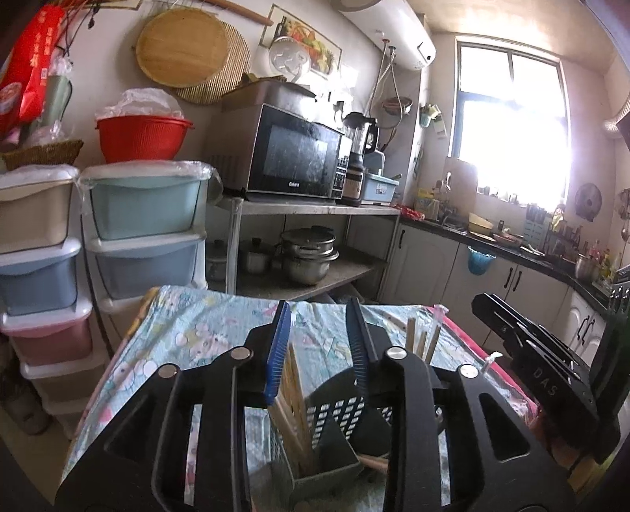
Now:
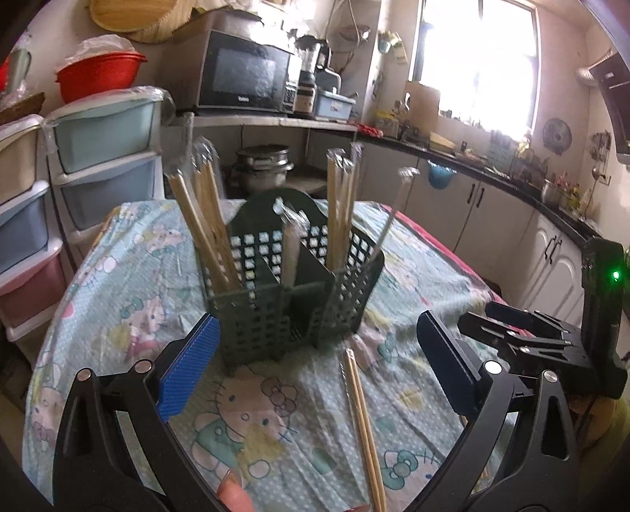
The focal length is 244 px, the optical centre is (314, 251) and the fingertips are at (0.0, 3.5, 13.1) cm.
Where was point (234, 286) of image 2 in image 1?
[310, 460]
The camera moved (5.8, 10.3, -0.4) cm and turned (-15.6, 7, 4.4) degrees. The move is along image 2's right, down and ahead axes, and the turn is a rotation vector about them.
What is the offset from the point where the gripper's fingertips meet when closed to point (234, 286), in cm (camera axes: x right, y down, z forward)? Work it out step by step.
In image 1: (310, 460)
Lens distortion: too large to triangulate
Depth: about 22.7 cm
Right of the camera: about -7.8 cm
Down from the camera: about 3.4 cm
From the fingertips = (right, down, depth) - fingertips = (-7.8, 3.4, 22.7) - (0.0, 3.5, 13.1) = (-7.8, -0.1, 9.6) cm
Between the fingers? no
